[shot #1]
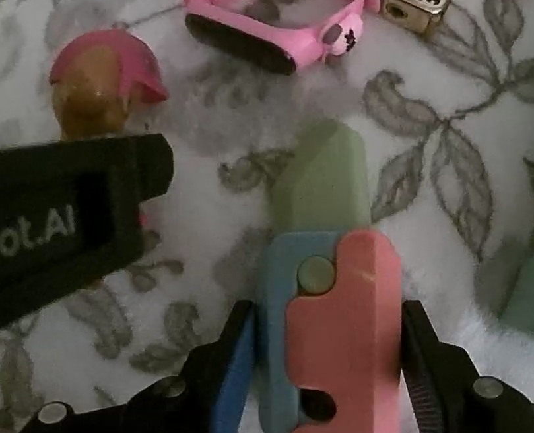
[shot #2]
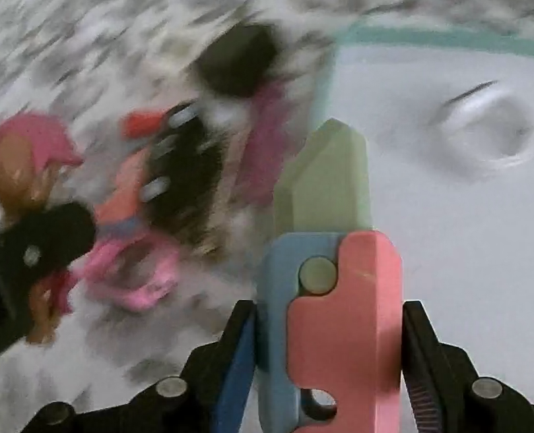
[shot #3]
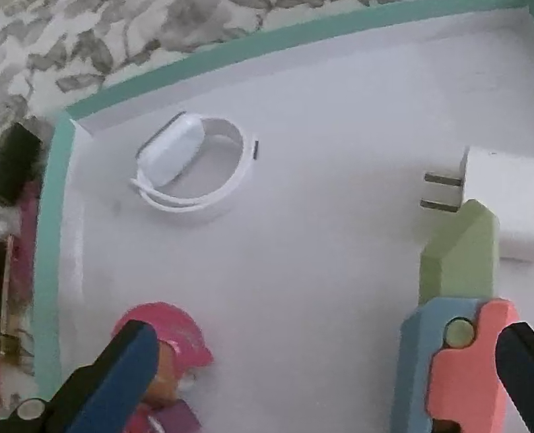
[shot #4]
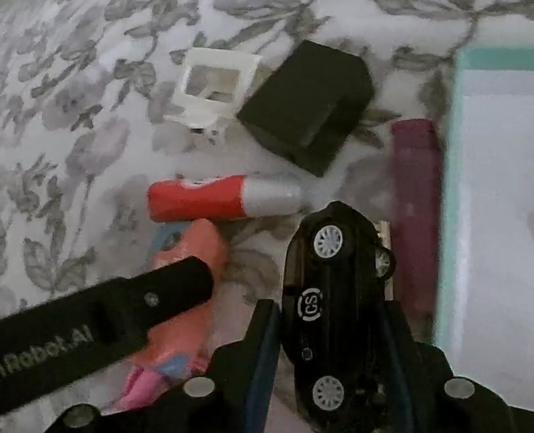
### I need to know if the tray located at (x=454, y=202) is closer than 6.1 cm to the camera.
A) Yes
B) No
B

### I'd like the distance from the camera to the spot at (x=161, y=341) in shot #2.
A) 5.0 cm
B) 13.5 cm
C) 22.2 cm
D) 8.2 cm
C

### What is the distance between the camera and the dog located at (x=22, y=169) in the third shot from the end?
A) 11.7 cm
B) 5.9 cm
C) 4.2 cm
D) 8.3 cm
A

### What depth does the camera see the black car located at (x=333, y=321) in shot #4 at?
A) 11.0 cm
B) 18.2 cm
A

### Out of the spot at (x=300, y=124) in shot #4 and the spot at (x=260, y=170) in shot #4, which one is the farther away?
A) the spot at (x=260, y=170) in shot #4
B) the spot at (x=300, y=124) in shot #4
A

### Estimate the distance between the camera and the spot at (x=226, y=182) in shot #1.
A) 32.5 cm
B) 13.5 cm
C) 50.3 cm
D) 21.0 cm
B

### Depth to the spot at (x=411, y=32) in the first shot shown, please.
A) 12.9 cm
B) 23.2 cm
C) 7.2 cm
A

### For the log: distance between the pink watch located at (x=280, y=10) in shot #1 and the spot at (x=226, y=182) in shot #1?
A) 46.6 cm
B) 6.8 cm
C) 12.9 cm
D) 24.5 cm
B

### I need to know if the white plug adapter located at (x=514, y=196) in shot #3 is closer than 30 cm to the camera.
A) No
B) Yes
B

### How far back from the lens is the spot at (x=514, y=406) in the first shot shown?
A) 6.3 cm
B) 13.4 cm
A

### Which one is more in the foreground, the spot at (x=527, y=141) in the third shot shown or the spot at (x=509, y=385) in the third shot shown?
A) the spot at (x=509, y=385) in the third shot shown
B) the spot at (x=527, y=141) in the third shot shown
A

